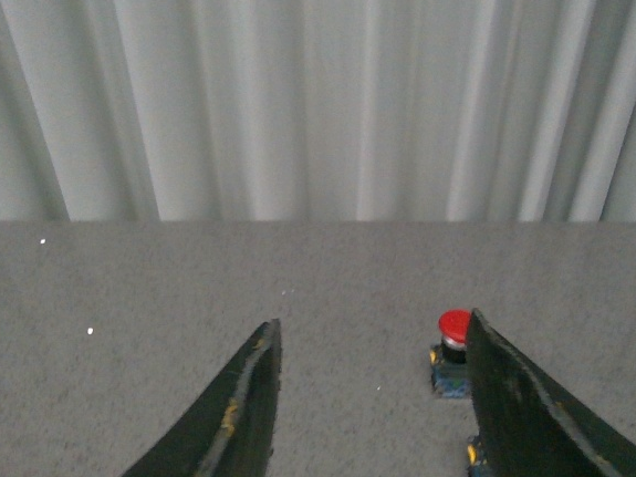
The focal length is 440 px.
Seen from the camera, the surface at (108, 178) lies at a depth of 698 mm.
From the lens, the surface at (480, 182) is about 662 mm away.
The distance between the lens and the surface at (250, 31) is 567 mm.
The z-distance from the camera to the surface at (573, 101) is 606 mm.
